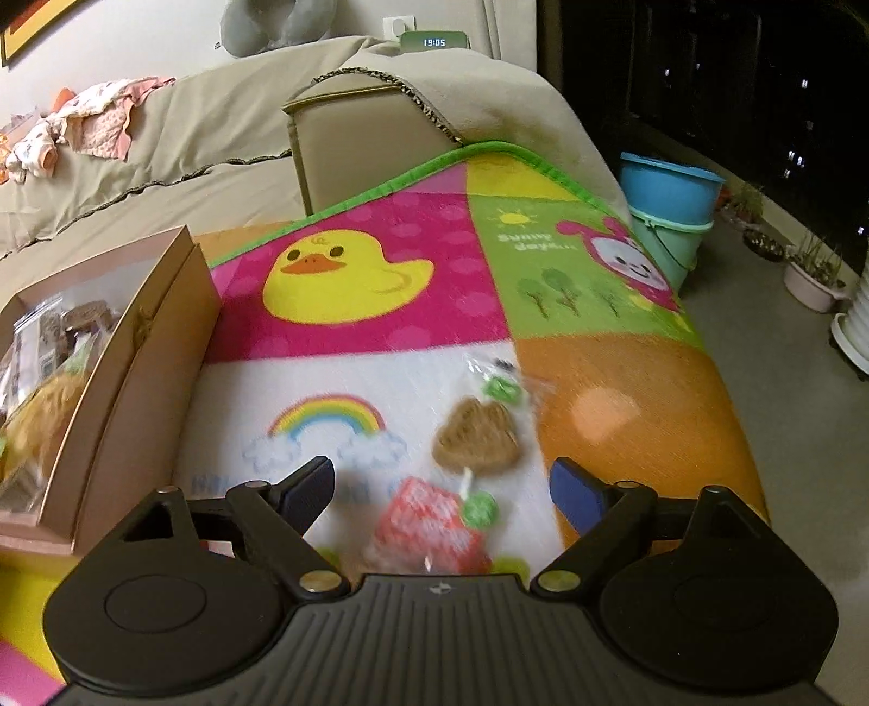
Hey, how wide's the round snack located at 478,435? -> around 3.4 centimetres
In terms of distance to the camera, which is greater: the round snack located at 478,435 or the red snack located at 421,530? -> the round snack
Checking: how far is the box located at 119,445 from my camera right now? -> around 12.2 centimetres
